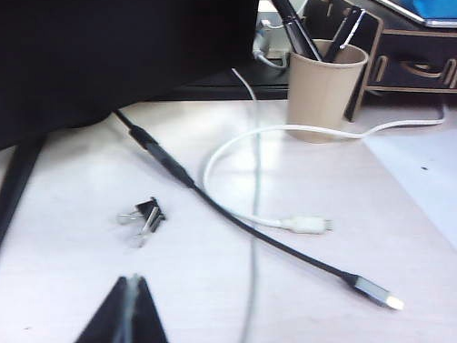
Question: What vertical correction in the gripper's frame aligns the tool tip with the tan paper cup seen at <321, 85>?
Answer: 8.3 cm down

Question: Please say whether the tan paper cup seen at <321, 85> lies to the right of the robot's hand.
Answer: yes

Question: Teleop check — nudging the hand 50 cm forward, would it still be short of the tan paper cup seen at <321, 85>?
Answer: no

